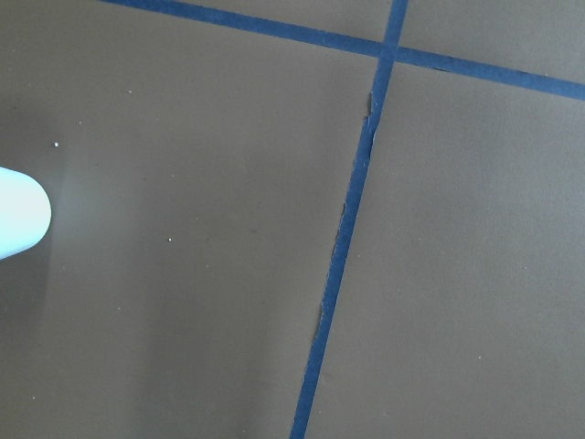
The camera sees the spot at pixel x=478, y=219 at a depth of 28.7 cm.
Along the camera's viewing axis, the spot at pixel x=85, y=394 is 31.2 cm out.
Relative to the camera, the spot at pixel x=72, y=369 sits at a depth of 31.2 cm.
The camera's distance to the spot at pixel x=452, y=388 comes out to 29.4 cm.
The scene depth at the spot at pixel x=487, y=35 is 28.0 cm.
